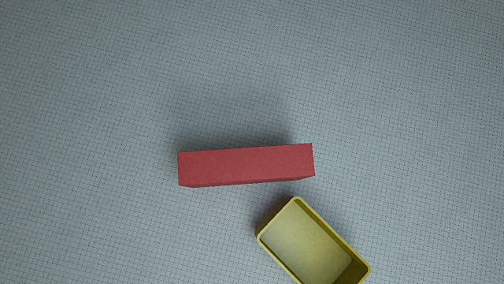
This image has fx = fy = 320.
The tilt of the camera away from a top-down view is 10°.
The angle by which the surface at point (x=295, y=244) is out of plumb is 90°.
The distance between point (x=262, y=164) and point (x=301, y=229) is 205 millimetres.
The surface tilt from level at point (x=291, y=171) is 0°.
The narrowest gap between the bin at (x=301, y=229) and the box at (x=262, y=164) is 30 millimetres.
